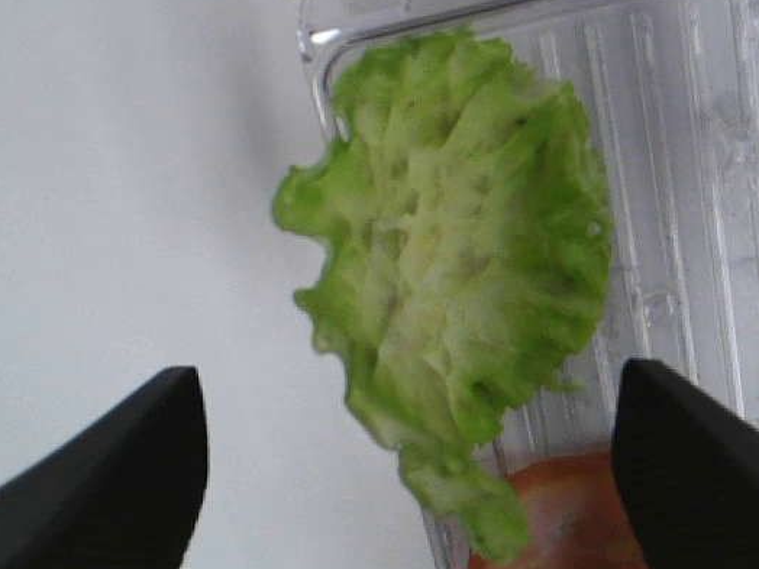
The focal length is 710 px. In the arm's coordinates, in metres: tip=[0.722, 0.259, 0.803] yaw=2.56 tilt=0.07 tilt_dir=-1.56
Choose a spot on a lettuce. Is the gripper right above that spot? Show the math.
Lettuce: pixel (458, 213)
Spot straight below the gripper: (408, 414)
Error right in the picture ≈ 0.009 m
Error up in the picture ≈ 0.020 m
Picture right, in the arm's axes = (cos(yaw), sin(yaw)) = (cos(2.56), sin(2.56)) = (-0.836, 0.549)
Picture up, in the arm's axes = (-sin(yaw), cos(yaw)) = (-0.549, -0.836)
Move = error right × picture right + error up × picture up = 0.009 × (-0.836, 0.549) + 0.020 × (-0.549, -0.836) = (-0.019, -0.012) m
New position = tip + move = (0.722, 0.259) + (-0.019, -0.012) = (0.703, 0.247) m
Distance to move = √((-0.019)² + (-0.012)²) = 0.022 m
Lined up (within 0.02 m)? 0.022 ≥ 0.02, so no
